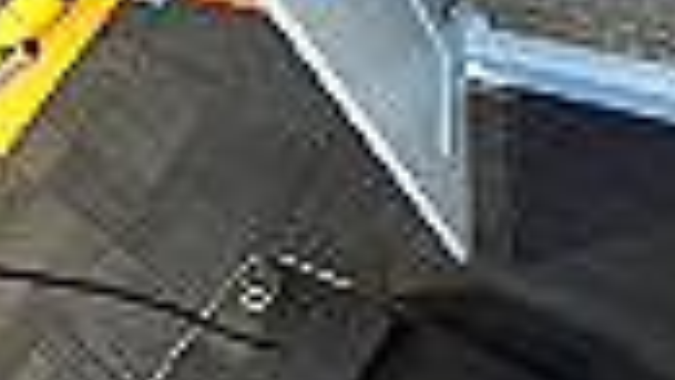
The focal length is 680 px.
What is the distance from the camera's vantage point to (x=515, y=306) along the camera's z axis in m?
1.032

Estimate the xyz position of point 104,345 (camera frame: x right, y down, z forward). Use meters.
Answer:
(-0.455, 0.305, 1.295)

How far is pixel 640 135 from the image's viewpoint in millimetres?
1077

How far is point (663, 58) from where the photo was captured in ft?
3.293

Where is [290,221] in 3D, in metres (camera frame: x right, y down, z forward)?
(-0.089, 0.057, 1.266)

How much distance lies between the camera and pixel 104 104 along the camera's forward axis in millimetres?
1712

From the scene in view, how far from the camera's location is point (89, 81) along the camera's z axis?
1.792 m

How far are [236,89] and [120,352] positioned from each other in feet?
2.038

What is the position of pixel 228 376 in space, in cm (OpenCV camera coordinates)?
(-13.5, 22.8, 83.5)

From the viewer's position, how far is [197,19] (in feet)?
5.611

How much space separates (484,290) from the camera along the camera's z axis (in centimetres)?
106.0

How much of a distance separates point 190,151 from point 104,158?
270 mm

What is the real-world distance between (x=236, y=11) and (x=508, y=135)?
0.797 meters

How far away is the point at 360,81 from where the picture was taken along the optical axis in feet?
2.426

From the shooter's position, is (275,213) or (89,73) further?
(89,73)

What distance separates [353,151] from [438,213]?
0.384 m

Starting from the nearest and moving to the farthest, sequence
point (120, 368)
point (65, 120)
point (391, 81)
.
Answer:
point (391, 81)
point (120, 368)
point (65, 120)

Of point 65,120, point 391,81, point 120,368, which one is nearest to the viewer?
point 391,81

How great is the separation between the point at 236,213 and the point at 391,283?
1.202 ft

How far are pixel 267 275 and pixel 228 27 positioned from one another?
92.1 centimetres

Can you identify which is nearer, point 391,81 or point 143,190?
point 391,81

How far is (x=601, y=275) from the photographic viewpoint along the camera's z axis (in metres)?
1.005
